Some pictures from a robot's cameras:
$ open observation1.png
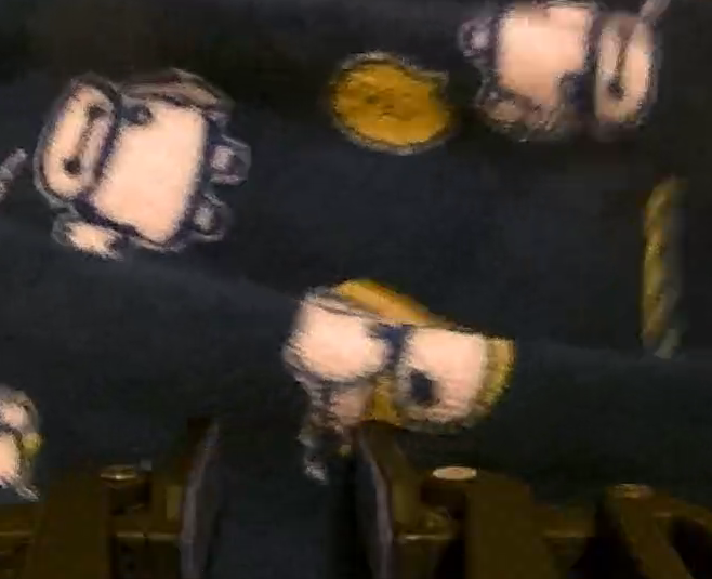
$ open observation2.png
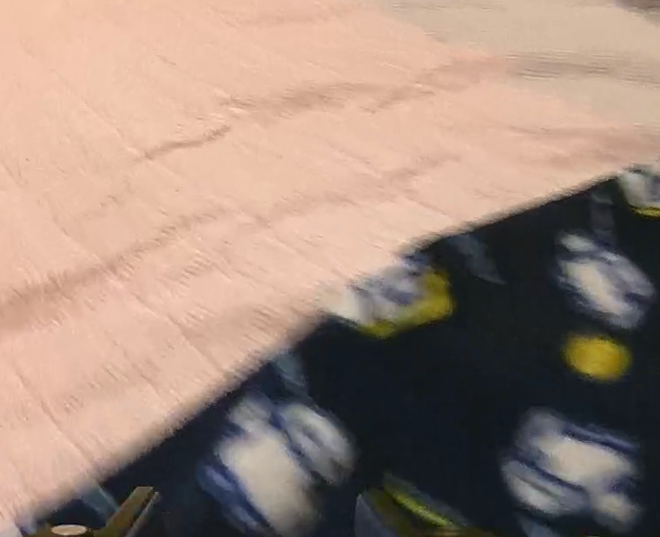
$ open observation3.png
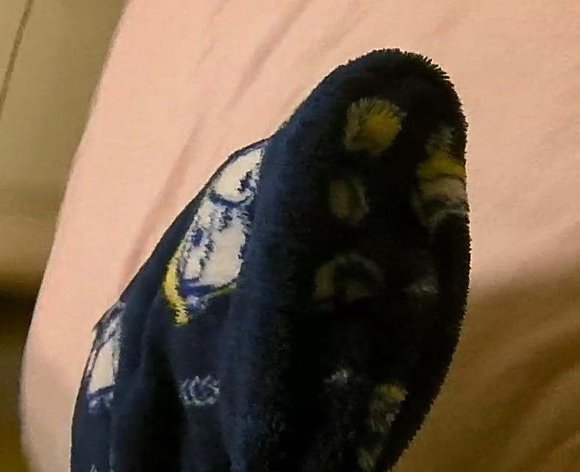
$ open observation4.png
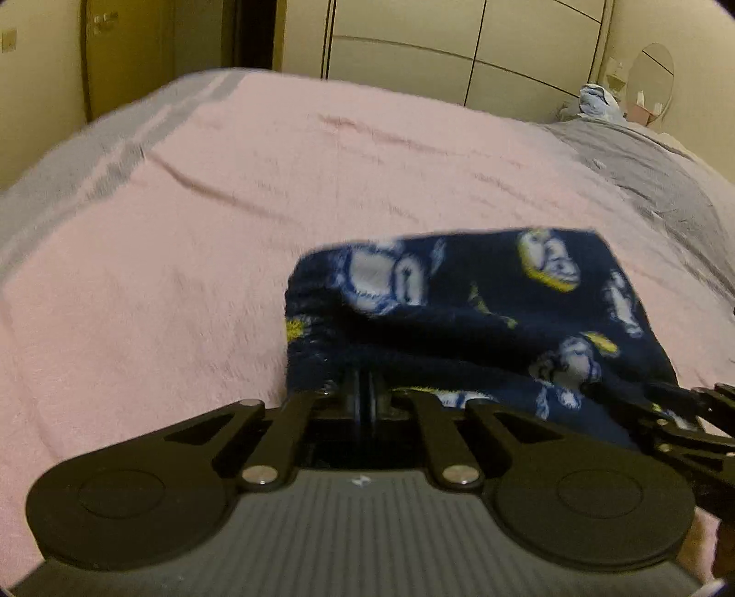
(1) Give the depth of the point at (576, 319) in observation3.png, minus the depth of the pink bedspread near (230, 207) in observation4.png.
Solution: -172 millimetres.
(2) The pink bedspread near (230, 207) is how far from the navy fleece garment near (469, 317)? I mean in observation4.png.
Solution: Around 334 millimetres.
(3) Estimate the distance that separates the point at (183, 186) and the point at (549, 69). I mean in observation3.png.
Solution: Around 493 millimetres.
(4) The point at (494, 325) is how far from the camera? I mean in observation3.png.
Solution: Around 252 millimetres.
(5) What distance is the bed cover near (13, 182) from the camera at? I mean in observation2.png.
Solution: Around 349 millimetres.
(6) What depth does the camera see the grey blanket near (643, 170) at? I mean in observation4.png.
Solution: Around 739 millimetres.
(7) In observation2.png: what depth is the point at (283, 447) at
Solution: Around 232 millimetres.
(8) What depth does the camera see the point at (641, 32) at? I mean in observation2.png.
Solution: Around 494 millimetres.
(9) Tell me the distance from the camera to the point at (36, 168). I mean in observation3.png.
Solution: Around 1964 millimetres.
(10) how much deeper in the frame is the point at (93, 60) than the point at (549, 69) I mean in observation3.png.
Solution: Around 1703 millimetres.
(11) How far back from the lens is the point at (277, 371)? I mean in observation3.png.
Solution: Around 89 millimetres.
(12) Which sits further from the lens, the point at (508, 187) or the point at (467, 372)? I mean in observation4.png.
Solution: The point at (508, 187).
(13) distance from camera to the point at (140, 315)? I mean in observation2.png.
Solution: Around 289 millimetres.
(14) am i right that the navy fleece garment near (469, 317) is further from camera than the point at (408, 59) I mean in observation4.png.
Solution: No.
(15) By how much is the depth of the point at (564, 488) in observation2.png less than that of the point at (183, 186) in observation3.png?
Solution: 447 millimetres.
